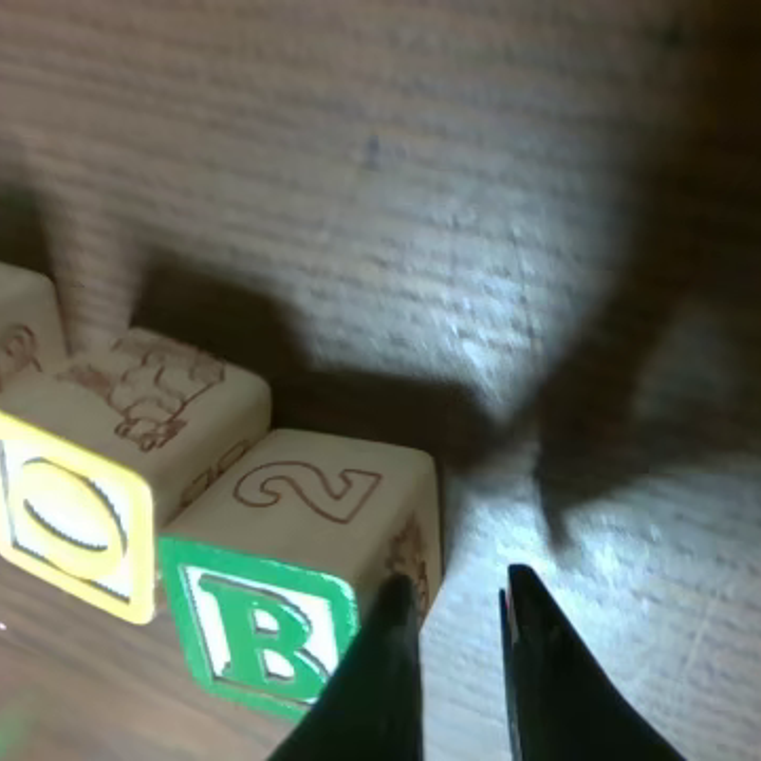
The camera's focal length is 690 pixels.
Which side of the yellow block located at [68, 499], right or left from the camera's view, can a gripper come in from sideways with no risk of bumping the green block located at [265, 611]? left
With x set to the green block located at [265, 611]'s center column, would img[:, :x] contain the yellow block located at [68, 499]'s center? yes
